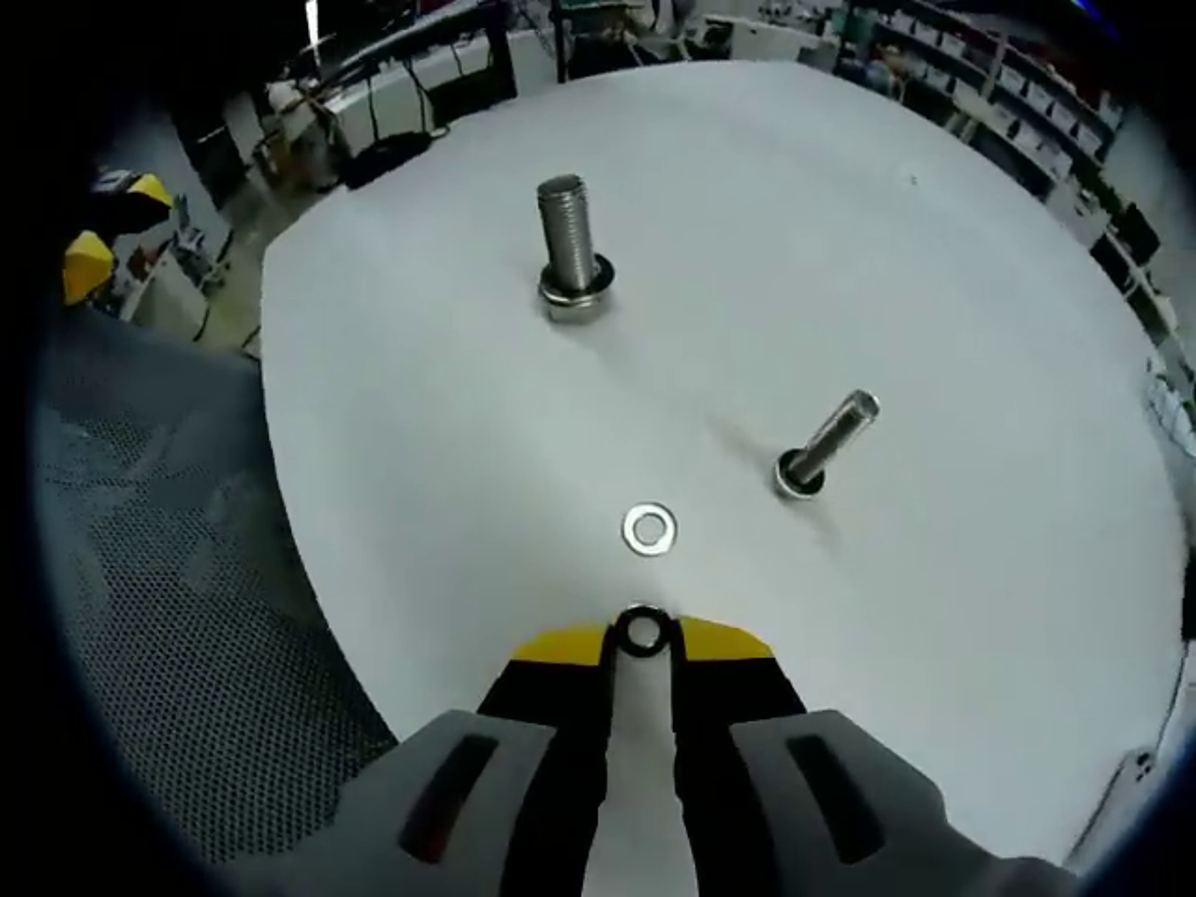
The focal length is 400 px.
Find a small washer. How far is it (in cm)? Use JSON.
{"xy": [643, 632], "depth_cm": 12.5}
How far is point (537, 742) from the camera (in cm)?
5.1
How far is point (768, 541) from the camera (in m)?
0.14
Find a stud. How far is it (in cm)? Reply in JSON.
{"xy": [569, 238], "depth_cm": 14.4}
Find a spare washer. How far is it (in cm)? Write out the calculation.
Position in the image: (649, 529)
Edge pixels: (623, 529), (677, 529)
Size in the image = 677 − 623 = 54 px
Actual size ≈ 2.0 cm
Distance from the camera = focal length × actual size / size in the image = 400 × 2.0 / 54 = 14.8 cm
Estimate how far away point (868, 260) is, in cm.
20.1
